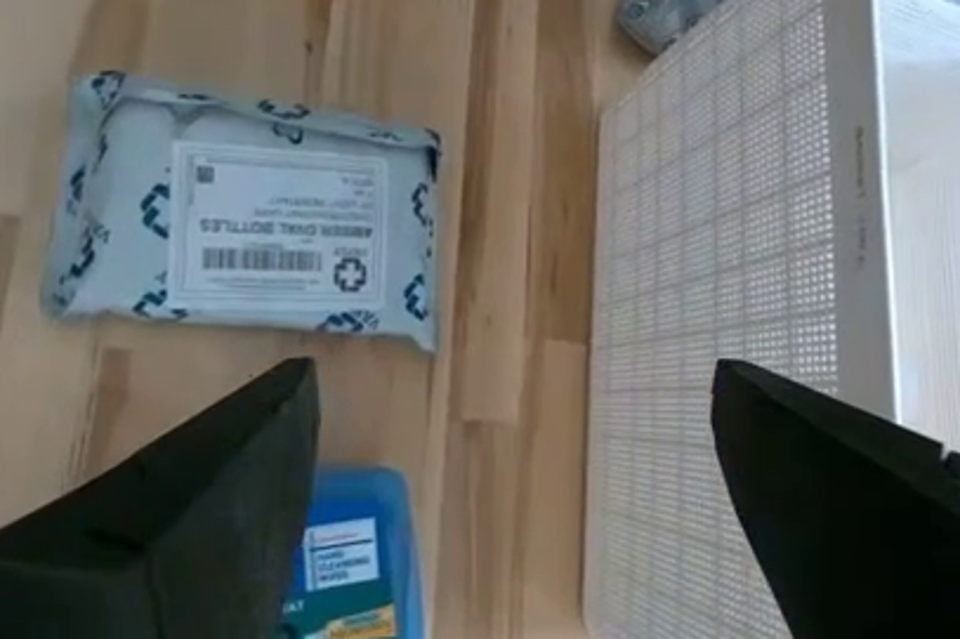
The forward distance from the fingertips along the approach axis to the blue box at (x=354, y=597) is 0.170 metres.
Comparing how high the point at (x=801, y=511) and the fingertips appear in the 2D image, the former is lower.
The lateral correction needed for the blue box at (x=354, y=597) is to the left.
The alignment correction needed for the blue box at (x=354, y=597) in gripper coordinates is 0.057 metres to the left and 0.207 metres down.
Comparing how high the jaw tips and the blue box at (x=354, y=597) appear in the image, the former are higher.
